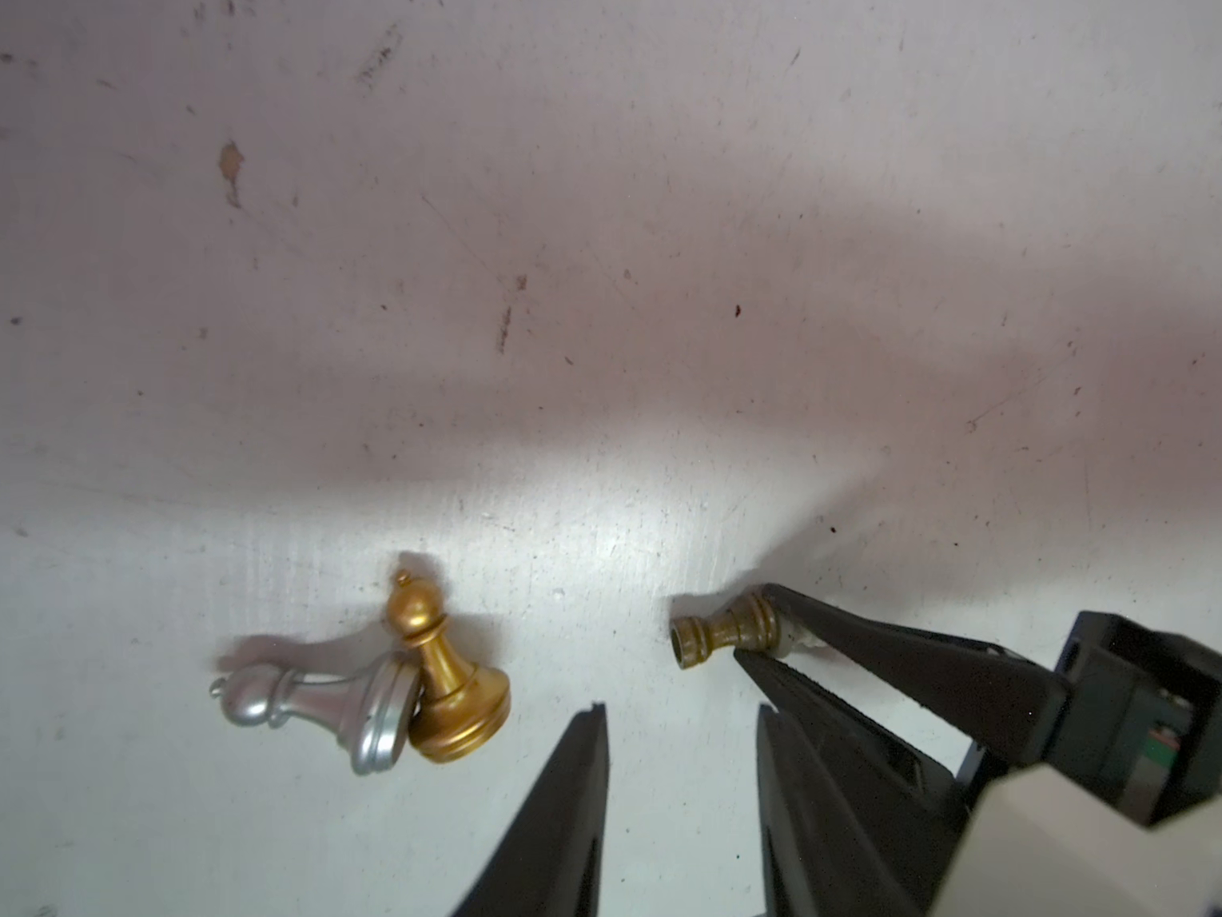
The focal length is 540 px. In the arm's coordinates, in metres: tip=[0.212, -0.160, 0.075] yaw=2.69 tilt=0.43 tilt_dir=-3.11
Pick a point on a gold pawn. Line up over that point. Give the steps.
Gold pawn: pixel (464, 692)
Going straight down, the gripper lands at: (592, 569)
Offset right in the image ≈ -0.036 m
Offset up in the image ≈ -0.018 m
Image right, in the arm's axes = (cos(yaw), sin(yaw)) = (cos(2.69), sin(2.69)) = (-0.900, 0.436)
Image up, in the arm's axes = (-sin(yaw), cos(yaw)) = (-0.436, -0.900)
Move = offset right × image right + offset up × image up = -0.036 × (-0.900, 0.436) + (-0.018) × (-0.436, -0.900) = (0.040, 0.001) m
Target = tip + move = (0.212, -0.160) + (0.040, 0.001) = (0.252, -0.159) m
Distance to move = √(0.040² + 0.001²) = 0.040 m
Lined up already (within 0.02 m)? 0.040 ≥ 0.02, so no
